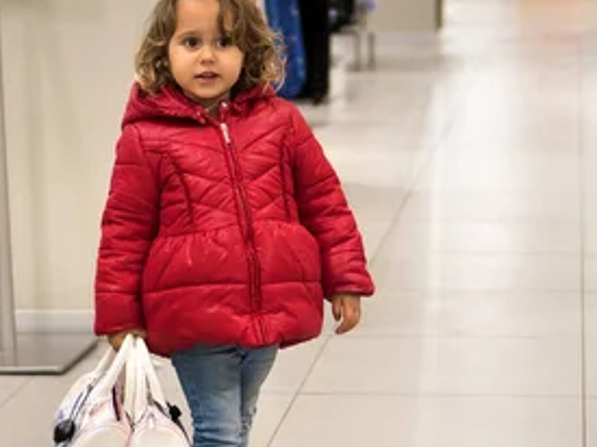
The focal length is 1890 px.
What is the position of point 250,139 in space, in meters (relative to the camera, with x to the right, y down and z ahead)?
(-0.08, -0.14, 3.18)

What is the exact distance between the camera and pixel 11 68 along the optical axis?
16.7ft

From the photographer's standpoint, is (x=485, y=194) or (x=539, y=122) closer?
(x=485, y=194)

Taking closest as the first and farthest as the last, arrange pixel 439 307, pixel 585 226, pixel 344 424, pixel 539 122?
1. pixel 344 424
2. pixel 439 307
3. pixel 585 226
4. pixel 539 122

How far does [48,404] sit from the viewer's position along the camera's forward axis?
4542mm

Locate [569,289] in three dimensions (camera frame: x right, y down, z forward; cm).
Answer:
(82, 20, 571)

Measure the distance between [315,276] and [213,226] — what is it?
20cm

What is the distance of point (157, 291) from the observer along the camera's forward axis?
315cm

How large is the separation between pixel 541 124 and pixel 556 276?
12.3ft

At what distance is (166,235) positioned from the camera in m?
3.16

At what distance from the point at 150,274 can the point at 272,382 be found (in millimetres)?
1573

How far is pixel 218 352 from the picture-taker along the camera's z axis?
319 cm

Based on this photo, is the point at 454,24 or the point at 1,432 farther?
the point at 454,24

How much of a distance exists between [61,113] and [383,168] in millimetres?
3366

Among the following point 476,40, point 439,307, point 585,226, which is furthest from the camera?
point 476,40

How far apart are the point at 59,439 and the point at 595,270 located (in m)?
3.15

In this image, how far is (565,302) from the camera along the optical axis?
5.54 m

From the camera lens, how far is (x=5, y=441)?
424 centimetres

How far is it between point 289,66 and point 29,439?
5.67m

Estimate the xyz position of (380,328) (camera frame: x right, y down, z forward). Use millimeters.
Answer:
(230, 294, 5269)

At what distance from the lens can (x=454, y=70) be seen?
12502 mm

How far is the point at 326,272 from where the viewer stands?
3.24m

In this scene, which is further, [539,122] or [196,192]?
[539,122]
